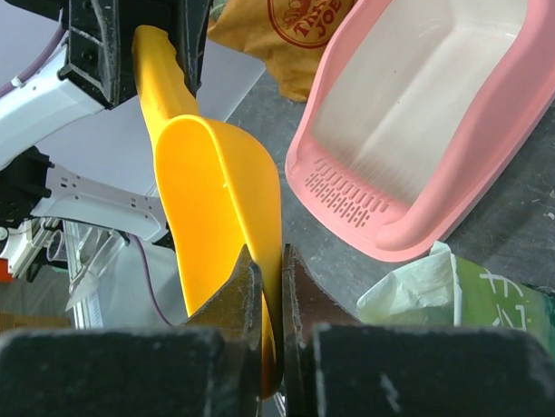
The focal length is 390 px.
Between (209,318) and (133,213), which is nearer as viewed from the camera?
(209,318)

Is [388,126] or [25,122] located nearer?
[25,122]

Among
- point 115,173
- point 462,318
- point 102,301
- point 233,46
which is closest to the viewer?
point 462,318

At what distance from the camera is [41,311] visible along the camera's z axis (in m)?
3.42

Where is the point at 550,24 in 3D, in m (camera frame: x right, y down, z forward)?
(0.256, -0.172, 0.360)

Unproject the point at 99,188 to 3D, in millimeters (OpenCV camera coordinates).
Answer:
(-265, -30, 581)

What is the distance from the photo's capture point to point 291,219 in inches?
26.68

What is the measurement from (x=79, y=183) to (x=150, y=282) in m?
0.40

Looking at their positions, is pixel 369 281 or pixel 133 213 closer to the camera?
pixel 369 281

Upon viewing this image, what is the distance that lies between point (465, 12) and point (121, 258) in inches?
35.89

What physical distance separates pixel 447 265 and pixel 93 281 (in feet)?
3.35

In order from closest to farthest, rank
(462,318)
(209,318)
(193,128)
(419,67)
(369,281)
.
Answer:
1. (209,318)
2. (193,128)
3. (462,318)
4. (369,281)
5. (419,67)

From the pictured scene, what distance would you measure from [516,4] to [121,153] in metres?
0.80

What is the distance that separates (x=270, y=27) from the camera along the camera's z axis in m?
0.61

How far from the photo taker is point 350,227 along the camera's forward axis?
19.18 inches

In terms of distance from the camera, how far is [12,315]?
2644mm

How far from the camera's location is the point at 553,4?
14.05 inches

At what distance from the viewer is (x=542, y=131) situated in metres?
0.46

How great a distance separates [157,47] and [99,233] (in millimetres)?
992

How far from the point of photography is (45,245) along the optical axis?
1400 millimetres

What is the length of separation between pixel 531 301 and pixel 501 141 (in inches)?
7.11

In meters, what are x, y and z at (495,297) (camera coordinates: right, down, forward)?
(0.151, 0.061, 0.268)

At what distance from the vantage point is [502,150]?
398mm
